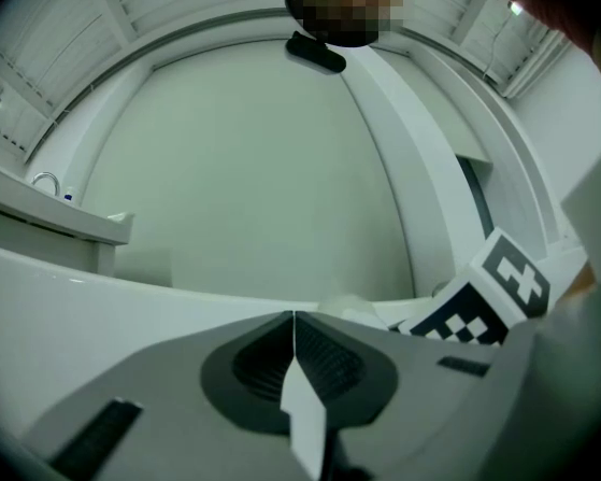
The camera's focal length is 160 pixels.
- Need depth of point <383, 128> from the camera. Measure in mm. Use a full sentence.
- The range from the camera to point <383, 128> is 539 mm.
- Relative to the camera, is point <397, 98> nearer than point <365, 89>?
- Yes.
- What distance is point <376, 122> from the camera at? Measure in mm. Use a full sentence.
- Point <376, 122> has a depth from the camera of 561 mm.
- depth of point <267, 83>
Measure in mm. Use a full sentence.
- From the viewpoint of this photo, point <267, 83> is 574 mm away.
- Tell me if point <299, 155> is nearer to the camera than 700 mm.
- Yes.
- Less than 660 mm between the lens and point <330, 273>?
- Yes.
